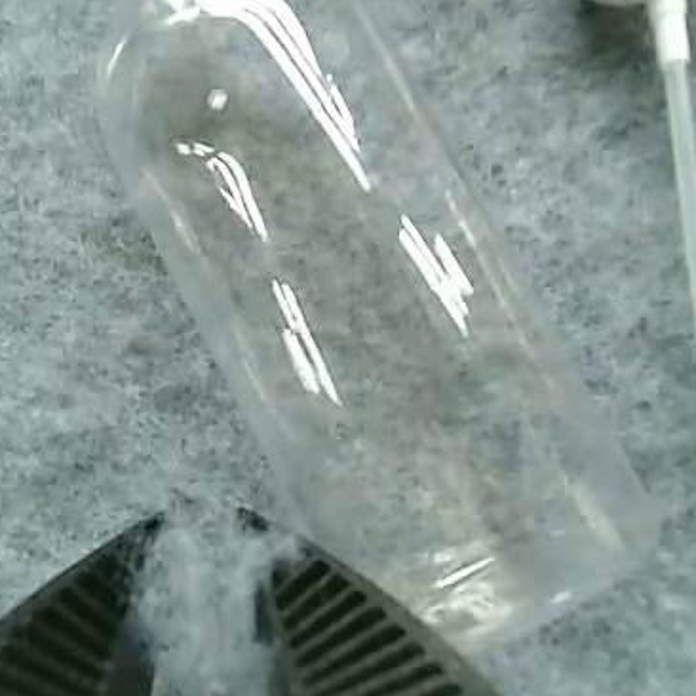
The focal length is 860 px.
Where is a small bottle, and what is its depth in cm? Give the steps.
Pixel: (434, 442)
Opposite edges: (216, 360), (478, 209)
Apparent size = √((478 - 216)² + (360 - 209)²) = 302 px
Real size ≈ 5.0 cm
Depth = focal length · real size / apparent size = 860 · 5.0 / 302 = 14.2 cm
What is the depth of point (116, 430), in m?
0.14
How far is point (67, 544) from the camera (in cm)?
13.9
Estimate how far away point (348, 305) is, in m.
0.14
